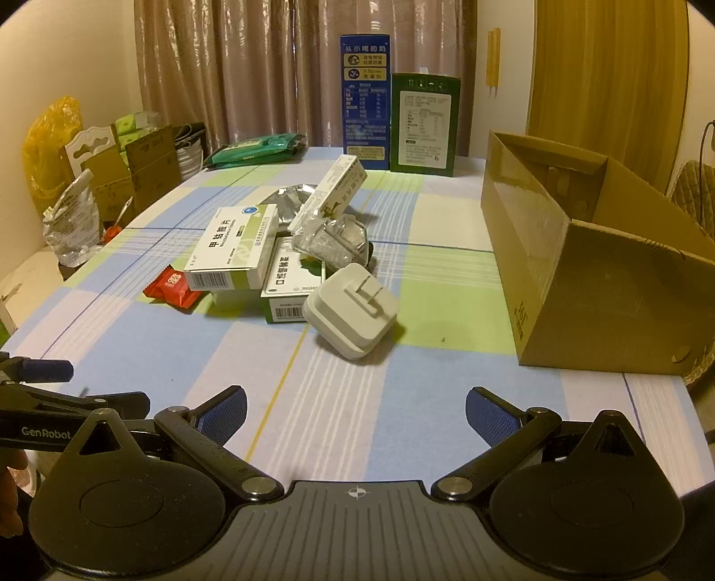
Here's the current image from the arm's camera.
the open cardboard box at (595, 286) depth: 18.9 centimeters
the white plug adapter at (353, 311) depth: 25.1 centimeters
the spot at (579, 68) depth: 49.6 centimeters
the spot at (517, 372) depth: 24.8 centimeters
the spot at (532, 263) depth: 23.7 centimeters
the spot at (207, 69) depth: 124.0 centimeters
